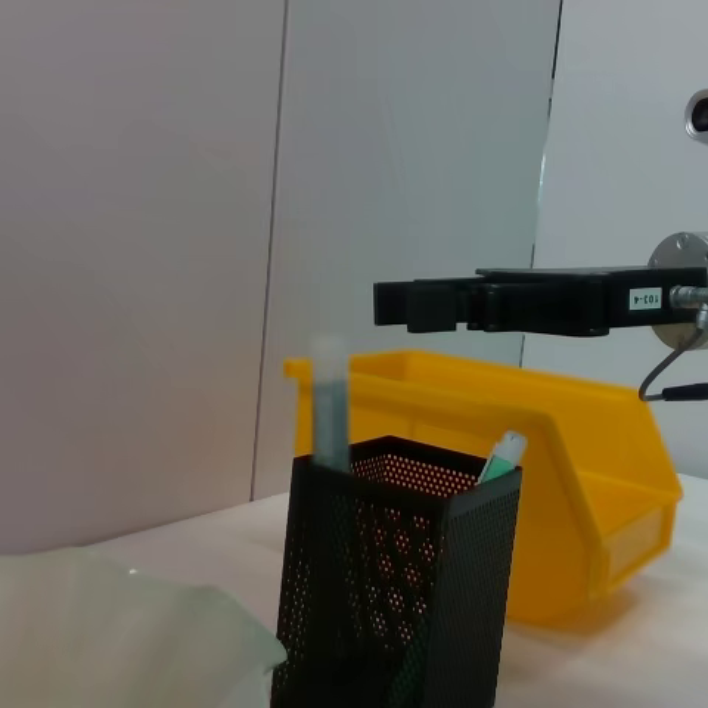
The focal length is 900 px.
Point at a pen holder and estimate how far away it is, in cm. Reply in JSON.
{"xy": [398, 568], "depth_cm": 34.2}
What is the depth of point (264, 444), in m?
0.67
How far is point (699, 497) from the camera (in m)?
0.81
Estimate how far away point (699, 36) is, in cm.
89.2
